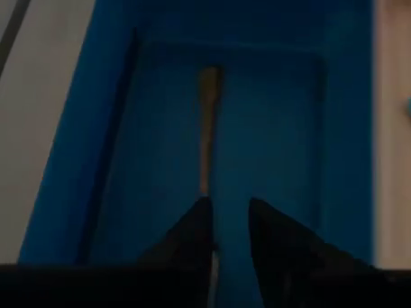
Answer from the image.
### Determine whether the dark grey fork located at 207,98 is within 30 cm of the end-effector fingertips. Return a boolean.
True

